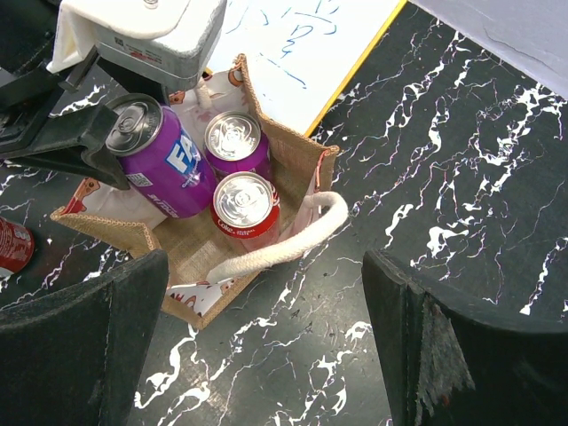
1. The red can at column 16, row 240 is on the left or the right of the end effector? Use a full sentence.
Measured against the claw, the red can at column 16, row 240 lies left.
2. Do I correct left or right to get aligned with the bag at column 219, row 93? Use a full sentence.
To grasp the bag, the jaws have to slide left.
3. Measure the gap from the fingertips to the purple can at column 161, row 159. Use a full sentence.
The purple can at column 161, row 159 lies roughly 14.1 cm from the fingertips.
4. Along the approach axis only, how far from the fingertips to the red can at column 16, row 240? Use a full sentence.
The fingertips would draw even with the red can at column 16, row 240 after a forward move of 14.4 cm.
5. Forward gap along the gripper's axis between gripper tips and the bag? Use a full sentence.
Looking down the gripper's axis, the fingertips are behind the bag by 21.5 cm.
